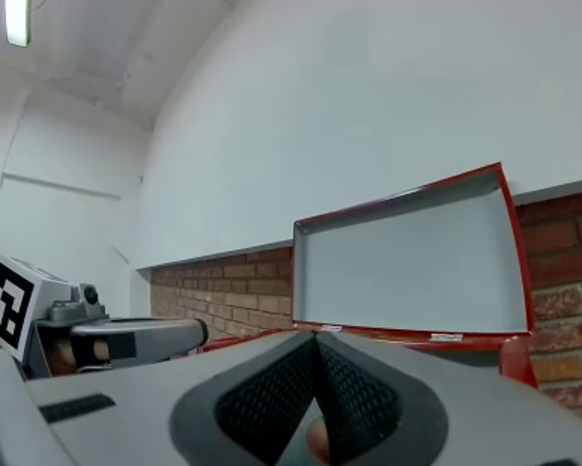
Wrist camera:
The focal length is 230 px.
- What distance is the spot at pixel [382, 80] from the camera at? Reply in plain English.
- Estimated at 0.356 m.
- Check: the spot at pixel [400, 232] nearer than 0.1 m to camera?
- No.
- depth of the spot at pixel [203, 244]
Reply in plain English.
- Around 0.824 m.
